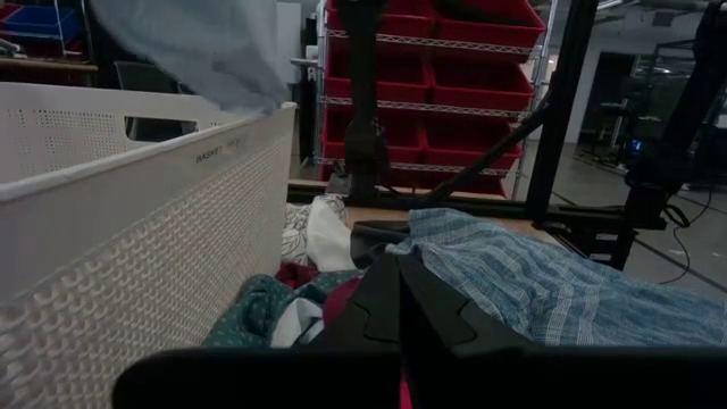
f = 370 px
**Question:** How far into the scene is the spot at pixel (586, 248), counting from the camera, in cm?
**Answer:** Roughly 84.2 cm

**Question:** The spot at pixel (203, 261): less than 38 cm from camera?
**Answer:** Yes

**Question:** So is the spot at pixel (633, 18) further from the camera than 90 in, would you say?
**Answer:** Yes

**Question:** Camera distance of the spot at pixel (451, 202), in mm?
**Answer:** Roughly 826 mm

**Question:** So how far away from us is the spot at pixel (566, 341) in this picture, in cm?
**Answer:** Roughly 21.1 cm

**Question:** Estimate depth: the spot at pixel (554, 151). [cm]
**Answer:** Roughly 75.4 cm

